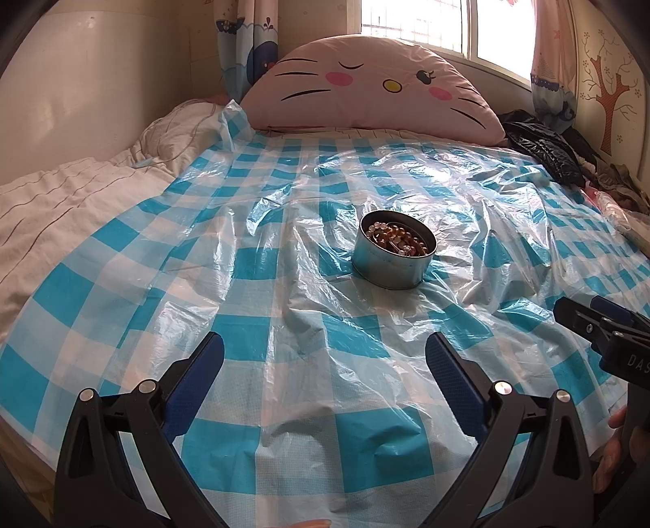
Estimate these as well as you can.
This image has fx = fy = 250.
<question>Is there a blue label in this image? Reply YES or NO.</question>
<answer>NO.</answer>
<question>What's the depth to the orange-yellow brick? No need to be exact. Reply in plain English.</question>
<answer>I can't spot any orange-yellow brick.</answer>
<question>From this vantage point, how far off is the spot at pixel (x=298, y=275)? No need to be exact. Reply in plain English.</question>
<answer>The camera is separated from the spot at pixel (x=298, y=275) by 27 centimeters.</answer>
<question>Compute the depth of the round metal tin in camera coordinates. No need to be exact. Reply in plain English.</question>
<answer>The depth of the round metal tin is 26 centimeters.</answer>
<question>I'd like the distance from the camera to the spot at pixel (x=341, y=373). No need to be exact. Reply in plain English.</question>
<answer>The spot at pixel (x=341, y=373) lies at roughly 17 centimeters from the camera.</answer>
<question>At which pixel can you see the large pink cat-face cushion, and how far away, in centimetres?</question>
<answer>(x=365, y=88), 74 centimeters</answer>
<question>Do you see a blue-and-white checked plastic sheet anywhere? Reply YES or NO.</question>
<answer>YES.</answer>
